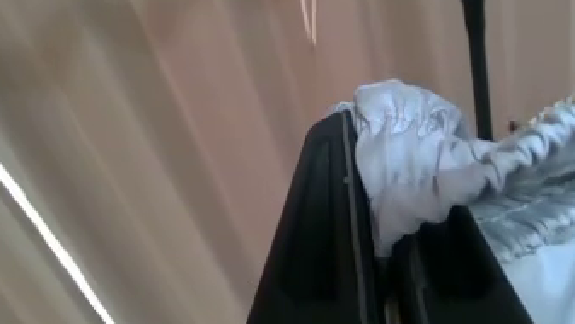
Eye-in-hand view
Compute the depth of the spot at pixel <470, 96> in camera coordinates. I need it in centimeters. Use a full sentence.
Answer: The distance from the camera to the spot at pixel <470, 96> is 113.0 cm.
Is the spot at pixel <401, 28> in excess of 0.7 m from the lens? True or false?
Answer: True
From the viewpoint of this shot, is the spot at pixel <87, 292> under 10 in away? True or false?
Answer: False
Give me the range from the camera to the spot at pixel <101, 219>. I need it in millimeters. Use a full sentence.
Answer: The range from the camera to the spot at pixel <101, 219> is 909 mm.
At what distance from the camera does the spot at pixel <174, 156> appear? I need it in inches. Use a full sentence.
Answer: From where the picture was taken, the spot at pixel <174, 156> is about 35.6 in away.
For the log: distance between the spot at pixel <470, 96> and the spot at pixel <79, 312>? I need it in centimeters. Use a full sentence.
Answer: In the real scene, the spot at pixel <470, 96> and the spot at pixel <79, 312> are separated by 84.8 cm, point to point.
